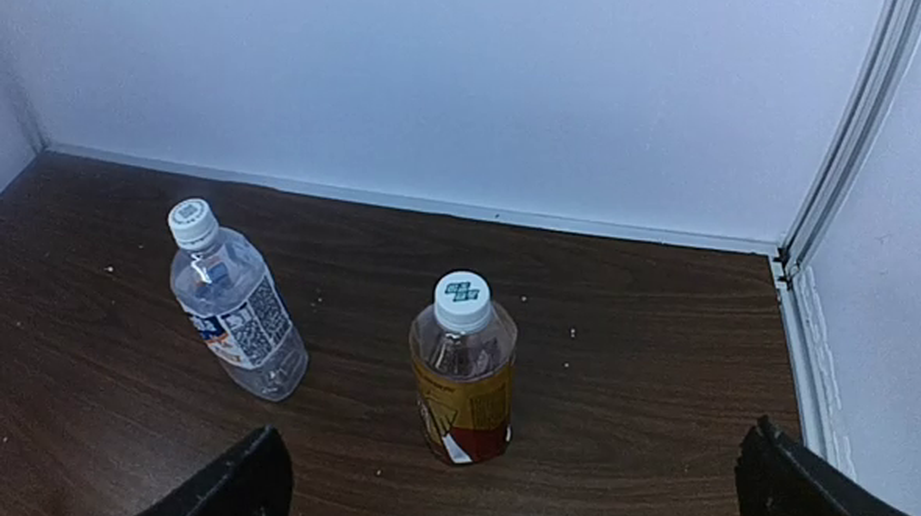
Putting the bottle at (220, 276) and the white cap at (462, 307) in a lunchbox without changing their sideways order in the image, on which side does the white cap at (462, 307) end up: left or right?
right
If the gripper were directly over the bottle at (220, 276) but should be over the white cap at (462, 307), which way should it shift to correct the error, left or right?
right
